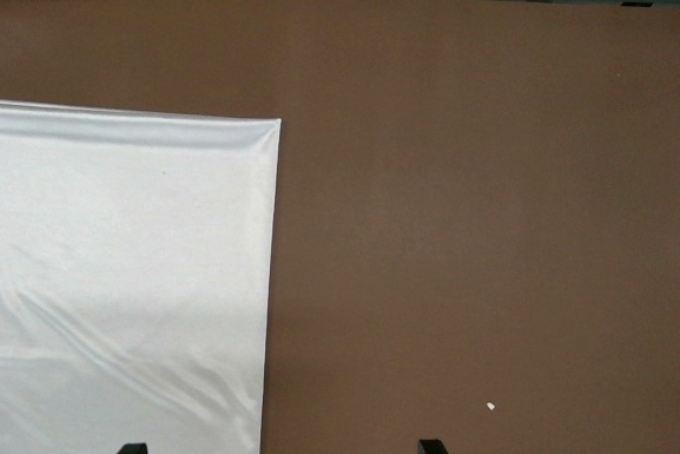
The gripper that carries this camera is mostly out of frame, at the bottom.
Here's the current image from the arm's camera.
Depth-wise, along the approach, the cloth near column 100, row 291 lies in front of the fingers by 36.7 cm.
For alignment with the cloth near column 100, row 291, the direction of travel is left.
